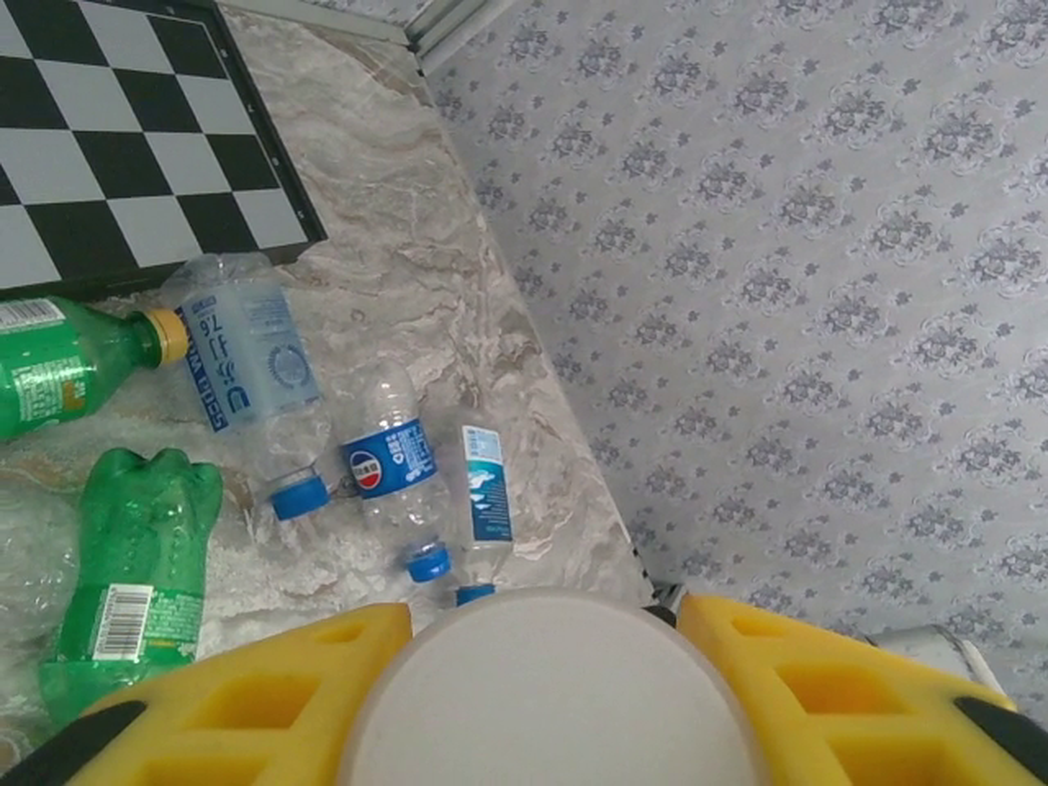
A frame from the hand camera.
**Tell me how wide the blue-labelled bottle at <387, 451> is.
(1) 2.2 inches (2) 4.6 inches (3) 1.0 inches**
(1)

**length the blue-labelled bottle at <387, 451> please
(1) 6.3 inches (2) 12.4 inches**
(1)

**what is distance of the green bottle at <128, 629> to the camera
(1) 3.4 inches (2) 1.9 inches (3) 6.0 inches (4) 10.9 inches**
(4)

